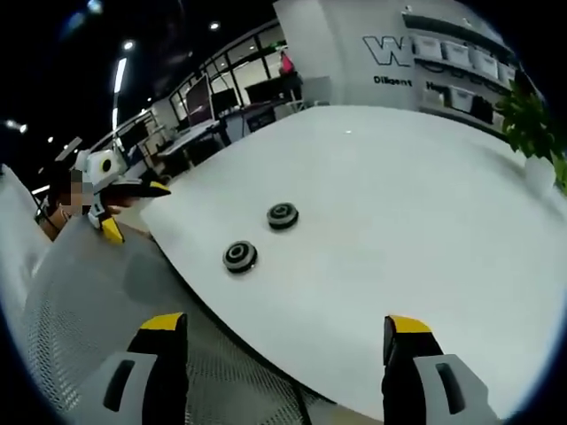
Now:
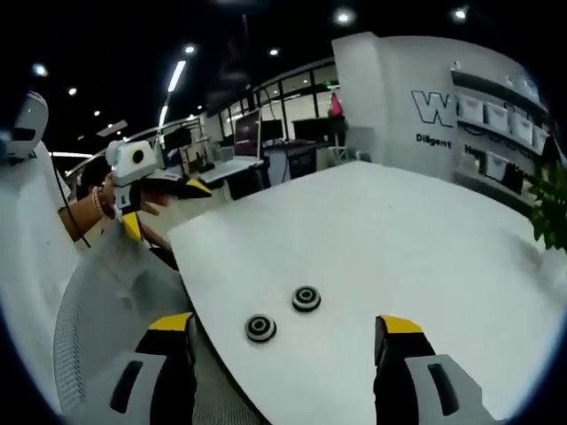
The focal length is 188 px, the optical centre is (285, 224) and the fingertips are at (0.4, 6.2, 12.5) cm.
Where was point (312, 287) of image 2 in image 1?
[286, 203]
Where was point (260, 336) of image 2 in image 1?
[239, 263]
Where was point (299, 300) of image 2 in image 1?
[274, 217]
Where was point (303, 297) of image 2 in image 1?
[278, 212]
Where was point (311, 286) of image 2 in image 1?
[285, 202]
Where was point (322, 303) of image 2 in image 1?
[299, 217]
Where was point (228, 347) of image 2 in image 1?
[209, 289]
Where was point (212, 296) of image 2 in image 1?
[186, 246]
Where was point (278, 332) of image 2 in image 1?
[258, 256]
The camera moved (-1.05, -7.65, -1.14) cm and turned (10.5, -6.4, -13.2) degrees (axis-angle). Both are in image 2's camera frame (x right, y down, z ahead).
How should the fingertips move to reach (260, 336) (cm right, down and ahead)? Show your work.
In image 1: (239, 263)
Lens distortion: too large to triangulate
Estimated depth ≈ 21.8 cm
Right of the camera ≈ -3.5 cm
Down from the camera ≈ 15.0 cm
From the fingertips = (right, down, depth) − fingertips = (-3.5, 15.0, 21.8) − (0.4, 6.2, 12.5) = (-3.9, 8.8, 9.3) cm
Between the fingers? no
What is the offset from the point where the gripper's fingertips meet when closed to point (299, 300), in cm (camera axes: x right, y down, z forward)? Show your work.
In image 1: (274, 217)
Lens distortion: too large to triangulate
Estimated depth ≈ 26.5 cm
Right of the camera ≈ 2.0 cm
Down from the camera ≈ 11.4 cm
From the fingertips = (right, down, depth) − fingertips = (2.0, 11.4, 26.5) − (0.4, 6.2, 12.5) = (1.6, 5.2, 14.0) cm
Between the fingers? no
